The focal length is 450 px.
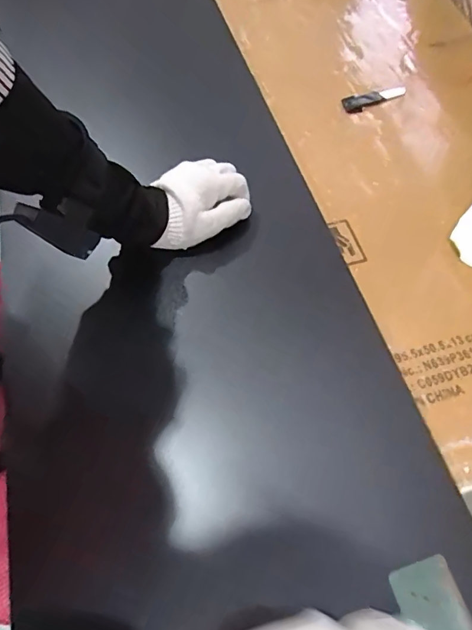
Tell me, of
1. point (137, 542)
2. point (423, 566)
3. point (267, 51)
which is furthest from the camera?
point (267, 51)

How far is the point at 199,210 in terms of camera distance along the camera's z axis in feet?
1.564

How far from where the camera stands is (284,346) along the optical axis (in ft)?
1.656

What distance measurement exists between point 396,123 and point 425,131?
38 millimetres

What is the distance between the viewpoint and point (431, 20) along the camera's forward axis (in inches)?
26.40

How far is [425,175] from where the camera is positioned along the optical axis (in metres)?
0.530

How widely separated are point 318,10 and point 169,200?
0.468 m

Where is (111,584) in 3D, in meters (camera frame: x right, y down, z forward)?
(-0.099, 0.217, 0.373)

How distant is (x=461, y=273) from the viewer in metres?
0.480

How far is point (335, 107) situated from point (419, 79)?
0.143 m

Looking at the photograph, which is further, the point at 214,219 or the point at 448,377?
the point at 214,219

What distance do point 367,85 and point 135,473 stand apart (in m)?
0.586

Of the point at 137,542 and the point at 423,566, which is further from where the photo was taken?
the point at 137,542

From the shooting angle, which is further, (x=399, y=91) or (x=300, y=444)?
(x=399, y=91)

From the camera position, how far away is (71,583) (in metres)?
0.370

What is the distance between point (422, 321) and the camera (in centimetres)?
49.7

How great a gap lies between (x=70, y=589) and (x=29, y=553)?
45mm

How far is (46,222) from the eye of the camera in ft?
1.264

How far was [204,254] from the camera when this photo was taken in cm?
48.4

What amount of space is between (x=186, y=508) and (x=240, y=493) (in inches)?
2.11

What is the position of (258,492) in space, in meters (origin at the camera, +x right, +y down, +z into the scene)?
(0.023, 0.177, 0.453)

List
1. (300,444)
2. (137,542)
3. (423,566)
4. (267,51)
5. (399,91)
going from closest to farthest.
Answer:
(423,566), (137,542), (300,444), (399,91), (267,51)

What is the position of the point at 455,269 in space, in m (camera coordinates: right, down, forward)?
(0.239, -0.049, 0.482)
